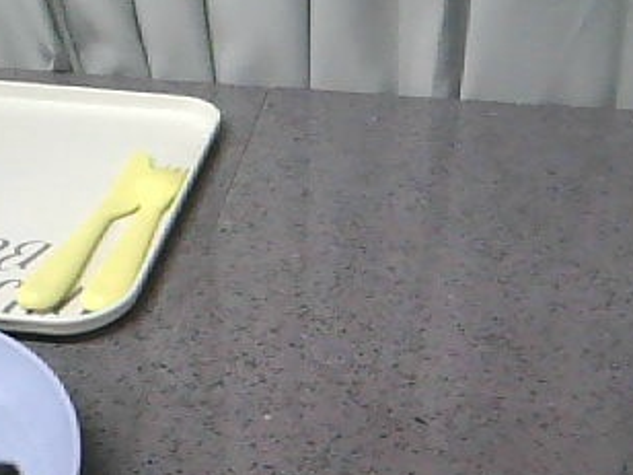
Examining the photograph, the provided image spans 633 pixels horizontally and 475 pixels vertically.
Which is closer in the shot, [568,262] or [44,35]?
[568,262]

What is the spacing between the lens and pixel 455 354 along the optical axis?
487mm

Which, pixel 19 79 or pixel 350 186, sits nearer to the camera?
pixel 350 186

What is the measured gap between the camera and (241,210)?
60.0 cm

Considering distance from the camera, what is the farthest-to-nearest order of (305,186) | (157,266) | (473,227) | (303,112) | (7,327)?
(303,112) > (305,186) > (473,227) > (157,266) > (7,327)

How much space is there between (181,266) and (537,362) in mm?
195

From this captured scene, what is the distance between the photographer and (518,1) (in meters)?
0.699

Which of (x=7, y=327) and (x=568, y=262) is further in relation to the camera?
(x=568, y=262)

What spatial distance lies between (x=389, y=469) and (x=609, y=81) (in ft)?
1.382

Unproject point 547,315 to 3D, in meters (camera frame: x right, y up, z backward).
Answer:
(0.119, -0.040, -0.515)

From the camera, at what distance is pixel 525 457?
0.428 meters

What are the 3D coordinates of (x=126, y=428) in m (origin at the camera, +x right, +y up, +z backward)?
(-0.082, -0.082, -0.440)

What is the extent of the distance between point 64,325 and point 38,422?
0.077 m

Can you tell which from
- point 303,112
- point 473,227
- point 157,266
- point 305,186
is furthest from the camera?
point 303,112

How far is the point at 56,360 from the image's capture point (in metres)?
0.479

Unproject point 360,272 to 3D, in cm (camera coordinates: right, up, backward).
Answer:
(2.4, -1.9, -54.7)

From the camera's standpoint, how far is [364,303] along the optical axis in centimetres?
52.3

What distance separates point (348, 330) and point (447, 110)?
277mm

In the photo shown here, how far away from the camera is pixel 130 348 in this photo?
1.602 feet

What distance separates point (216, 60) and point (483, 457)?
42.7 cm

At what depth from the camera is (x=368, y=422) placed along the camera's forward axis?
1.461 feet

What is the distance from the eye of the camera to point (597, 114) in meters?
0.729

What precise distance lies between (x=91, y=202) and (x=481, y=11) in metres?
0.303
